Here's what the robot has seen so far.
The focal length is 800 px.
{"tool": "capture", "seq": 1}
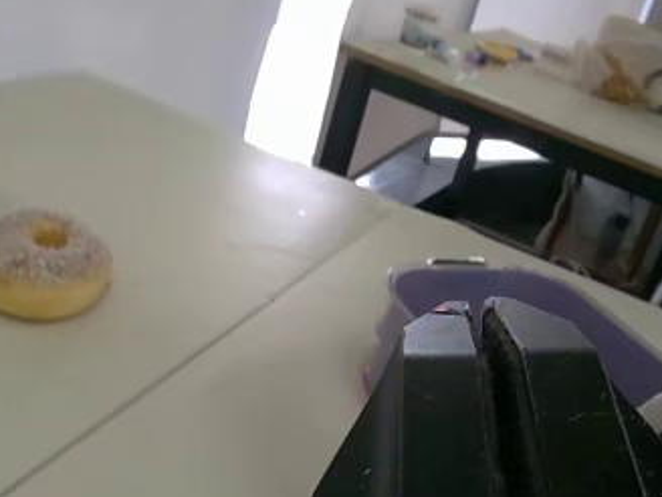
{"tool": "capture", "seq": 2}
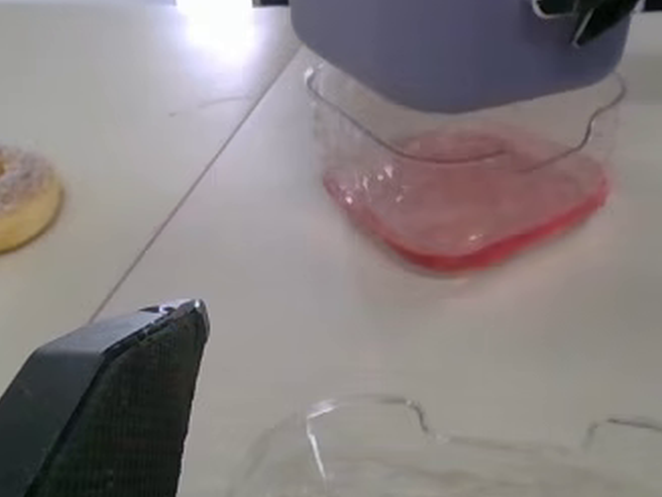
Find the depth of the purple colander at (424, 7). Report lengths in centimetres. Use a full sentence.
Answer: In camera coordinates, the purple colander at (424, 7) has a depth of 33.5 cm.
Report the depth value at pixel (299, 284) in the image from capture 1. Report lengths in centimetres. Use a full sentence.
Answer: Along the camera's viewing axis, pixel (299, 284) in the image from capture 1 is 57.0 cm out.
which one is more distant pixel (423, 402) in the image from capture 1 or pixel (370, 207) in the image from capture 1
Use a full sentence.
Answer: Between pixel (423, 402) in the image from capture 1 and pixel (370, 207) in the image from capture 1, the one lying at greater depth is pixel (370, 207) in the image from capture 1.
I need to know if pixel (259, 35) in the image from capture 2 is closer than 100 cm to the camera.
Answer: yes
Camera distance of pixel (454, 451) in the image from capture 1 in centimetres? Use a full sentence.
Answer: Pixel (454, 451) in the image from capture 1 lies at roughly 6.5 cm from the camera.
